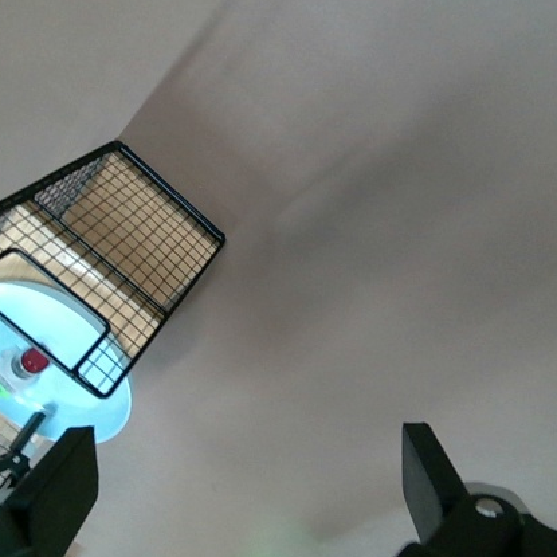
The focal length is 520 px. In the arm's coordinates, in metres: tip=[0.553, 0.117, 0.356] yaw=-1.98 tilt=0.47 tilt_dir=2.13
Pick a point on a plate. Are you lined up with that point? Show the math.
Plate: pixel (43, 310)
Where the gripper would land: (376, 126)
Gap right in the image ≈ -0.250 m
Gap up in the image ≈ -0.125 m
Image right, in the arm's axes = (cos(yaw), sin(yaw)) = (cos(-1.98), sin(-1.98)) = (-0.398, -0.917)
Image up, in the arm's axes = (-sin(yaw), cos(yaw)) = (0.917, -0.398)
Move = gap right · image right + gap up · image up = -0.250 · (-0.398, -0.917) + (-0.125) · (0.917, -0.398) = (-0.015, 0.279) m
Target = tip + move = (0.553, 0.117) + (-0.015, 0.279) = (0.538, 0.396) m
Distance to move = √((-0.015)² + 0.279²) = 0.279 m
Lined up (within 0.02 m)? 0.279 ≥ 0.02, so no
